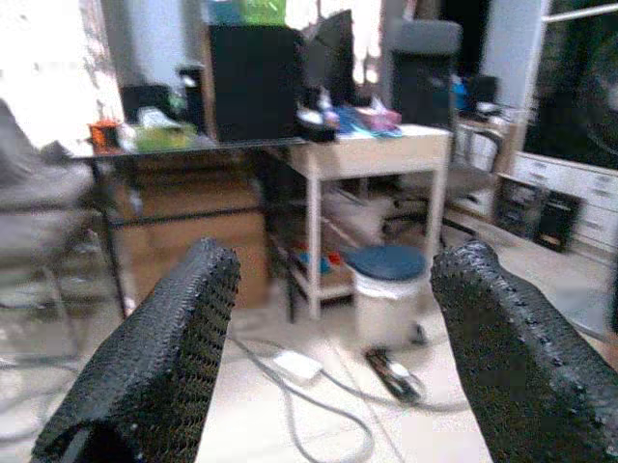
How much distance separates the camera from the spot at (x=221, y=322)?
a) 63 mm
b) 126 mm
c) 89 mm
c)
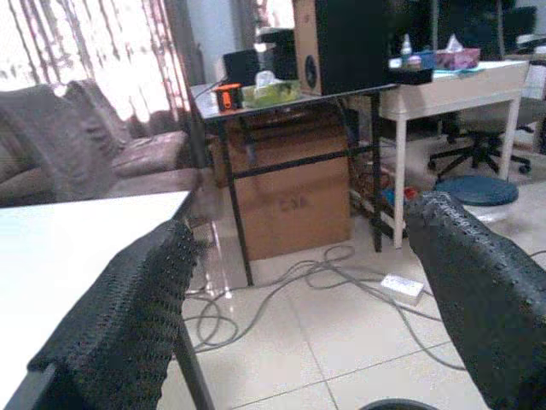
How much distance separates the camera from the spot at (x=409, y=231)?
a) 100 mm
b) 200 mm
a)
